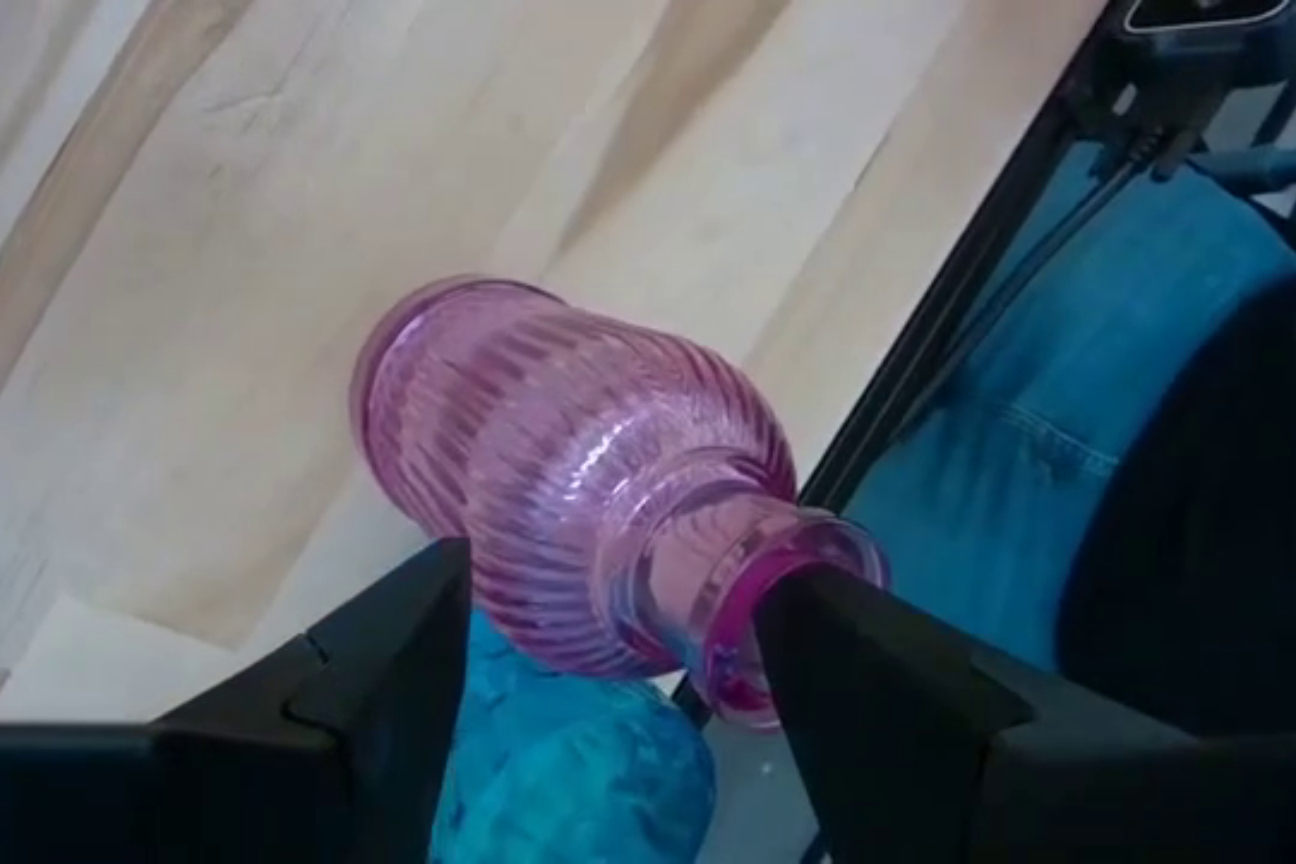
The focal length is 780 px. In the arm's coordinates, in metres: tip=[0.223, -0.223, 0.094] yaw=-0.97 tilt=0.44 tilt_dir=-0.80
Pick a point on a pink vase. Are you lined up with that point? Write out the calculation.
Pink vase: at (584, 490)
Where the gripper would land: (624, 574)
Error right in the image ~ 0.000 m
Error up in the image ~ 0.009 m
Image right, in the arm's axes = (cos(yaw), sin(yaw)) = (cos(-0.97), sin(-0.97)) = (0.565, -0.825)
Image up, in the arm's axes = (-sin(yaw), cos(yaw)) = (0.825, 0.565)
Move = error right * image right + error up * image up = 0.000 * (0.565, -0.825) + 0.009 * (0.825, 0.565) = (0.007, 0.005) m
Target = tip + move = (0.223, -0.223) + (0.007, 0.005) = (0.230, -0.218) m
Distance to move = sqrt(0.007**2 + 0.005**2) = 0.009 m
Lined up (within 0.02 m)? 0.009 < 0.02, so yes
